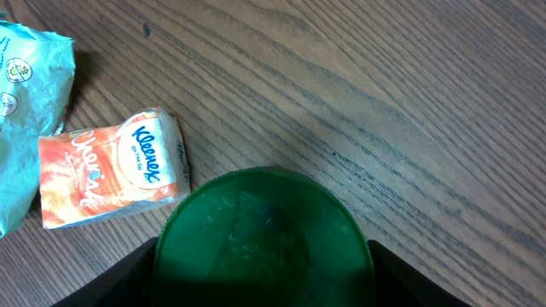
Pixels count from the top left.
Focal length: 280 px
1. Suppose a robot drags the packet at [114, 173] a little to the right. Relative to the image, is that away from the centre or toward the centre?
A. away from the centre
B. toward the centre
B.
2. From the middle of the image, which direction, right or left, should a sideways sweep go so that it meets the packet at [114, 173] on its way to the border?
A. left
B. right
A.
